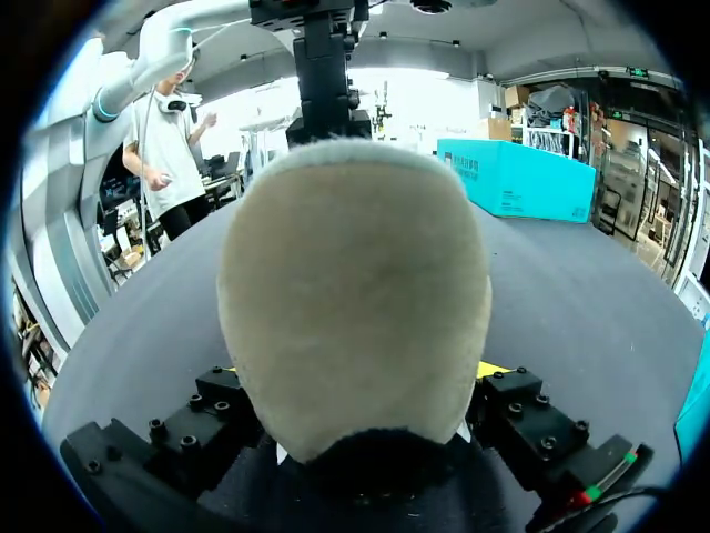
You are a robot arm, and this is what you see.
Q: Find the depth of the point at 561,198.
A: 340 mm
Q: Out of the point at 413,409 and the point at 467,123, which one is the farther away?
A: the point at 467,123
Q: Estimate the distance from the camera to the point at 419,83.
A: 3095 mm
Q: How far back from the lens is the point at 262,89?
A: 1539 mm
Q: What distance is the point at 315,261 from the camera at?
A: 44 mm
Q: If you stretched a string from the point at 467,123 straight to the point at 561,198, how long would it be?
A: 4344 mm
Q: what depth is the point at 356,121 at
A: 153 mm
